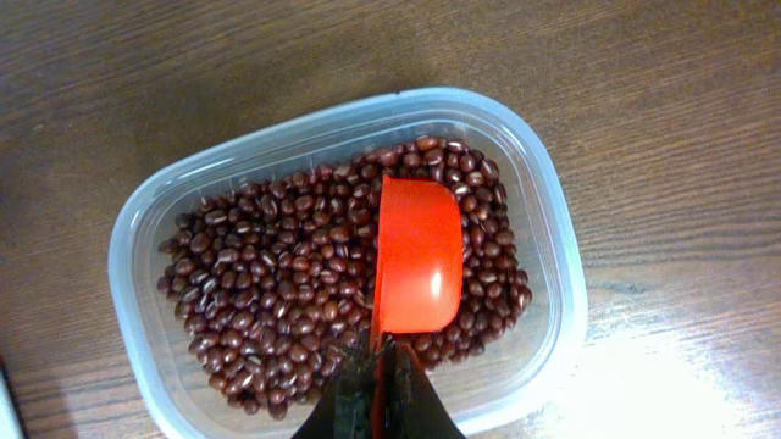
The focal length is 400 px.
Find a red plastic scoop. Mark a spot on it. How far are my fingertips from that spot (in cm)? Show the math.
Where the fingertips would meet: at (386, 363), depth: about 9.5 cm
Red plastic scoop: at (419, 257), depth: about 12.9 cm
Ahead = object depth - fingertip depth = 12.9 - 9.5 = 3.4 cm
Right of the fingertips: about 1.1 cm
Down from the fingertips: about -2.2 cm
Distance = sqrt(ahead^2 + right^2 + down^2) = sqrt(3.4^2 + 1.1^2 + (-2.2)^2) = 4.2 cm
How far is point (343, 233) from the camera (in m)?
0.159
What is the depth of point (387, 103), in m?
0.130
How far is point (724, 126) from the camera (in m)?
0.188
